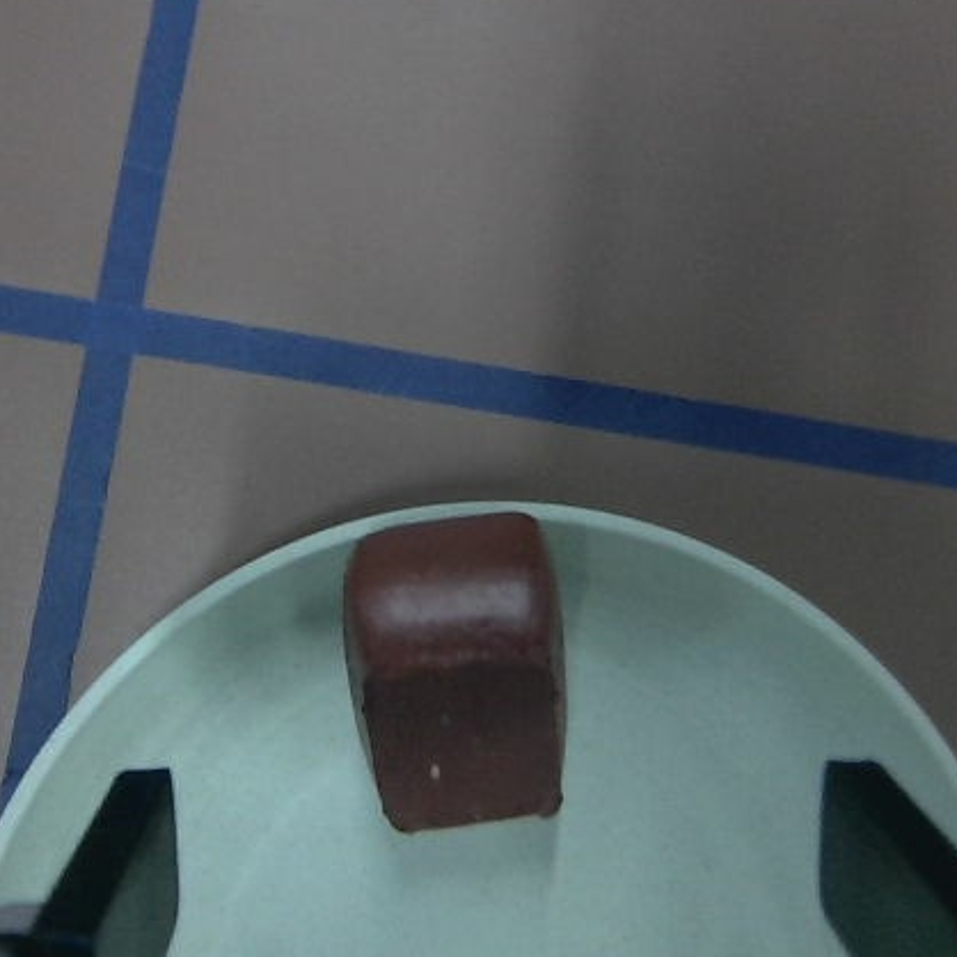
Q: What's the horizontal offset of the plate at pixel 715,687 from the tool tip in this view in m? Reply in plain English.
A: I'd say 0.049 metres right.
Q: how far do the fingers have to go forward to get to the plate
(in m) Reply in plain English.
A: 0.053 metres more.
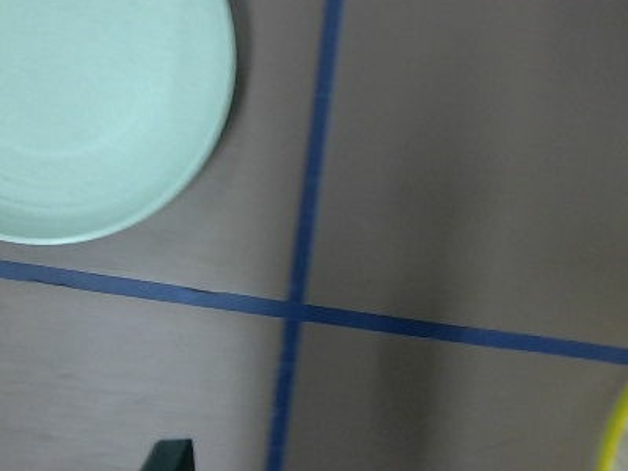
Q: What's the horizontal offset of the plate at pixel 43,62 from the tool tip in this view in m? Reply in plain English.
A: I'd say 0.197 metres left.
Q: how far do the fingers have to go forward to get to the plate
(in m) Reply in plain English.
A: 0.277 metres more.
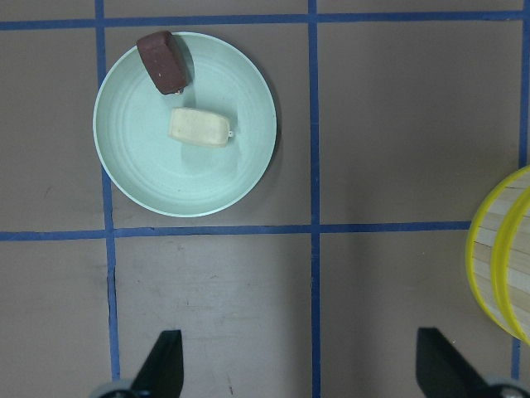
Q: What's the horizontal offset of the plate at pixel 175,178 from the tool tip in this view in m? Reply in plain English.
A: I'd say 0.120 metres left.
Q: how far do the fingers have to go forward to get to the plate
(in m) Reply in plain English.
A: 0.290 metres more.
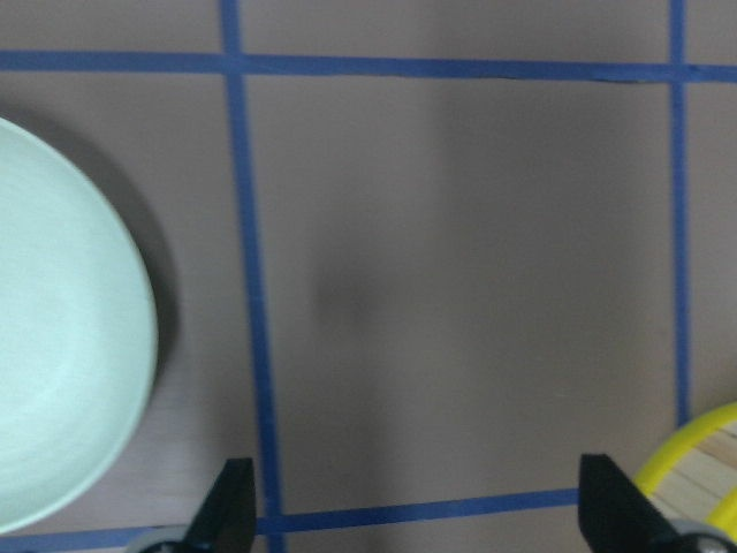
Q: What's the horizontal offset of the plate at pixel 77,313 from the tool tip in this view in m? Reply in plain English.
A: I'd say 0.161 metres left.
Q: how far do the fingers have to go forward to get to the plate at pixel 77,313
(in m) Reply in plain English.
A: 0.111 metres more.
